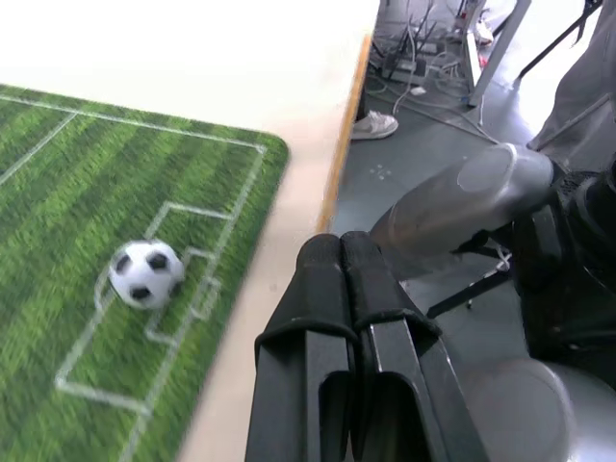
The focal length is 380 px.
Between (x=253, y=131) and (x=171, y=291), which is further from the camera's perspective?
(x=253, y=131)

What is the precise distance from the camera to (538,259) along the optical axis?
273mm

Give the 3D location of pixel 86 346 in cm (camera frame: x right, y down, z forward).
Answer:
(-7.5, 3.8, 12.7)

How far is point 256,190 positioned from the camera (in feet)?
0.577

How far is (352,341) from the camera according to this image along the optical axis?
0.065 meters

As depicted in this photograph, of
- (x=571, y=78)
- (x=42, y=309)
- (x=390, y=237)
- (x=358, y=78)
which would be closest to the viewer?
(x=42, y=309)

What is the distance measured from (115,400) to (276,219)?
0.292 ft

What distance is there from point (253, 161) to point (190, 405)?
11.5 cm

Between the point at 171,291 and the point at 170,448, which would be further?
the point at 171,291

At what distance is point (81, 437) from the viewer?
109 millimetres

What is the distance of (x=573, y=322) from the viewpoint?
243 mm

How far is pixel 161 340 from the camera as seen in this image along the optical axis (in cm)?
12.9

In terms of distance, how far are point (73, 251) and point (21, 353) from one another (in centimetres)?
4.2

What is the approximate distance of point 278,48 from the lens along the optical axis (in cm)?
26.5

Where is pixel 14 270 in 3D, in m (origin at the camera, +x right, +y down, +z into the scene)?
(-0.114, 0.015, 0.145)

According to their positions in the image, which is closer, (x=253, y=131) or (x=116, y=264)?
(x=116, y=264)

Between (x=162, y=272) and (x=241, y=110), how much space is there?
0.401 ft

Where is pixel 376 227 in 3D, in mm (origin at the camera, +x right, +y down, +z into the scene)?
(89, -6, 493)

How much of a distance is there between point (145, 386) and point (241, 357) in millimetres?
31

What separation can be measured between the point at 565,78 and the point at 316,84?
1.010 metres

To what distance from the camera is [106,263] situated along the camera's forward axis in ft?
0.487

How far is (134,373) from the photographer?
12.1cm

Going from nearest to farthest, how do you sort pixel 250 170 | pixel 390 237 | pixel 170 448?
1. pixel 170 448
2. pixel 250 170
3. pixel 390 237
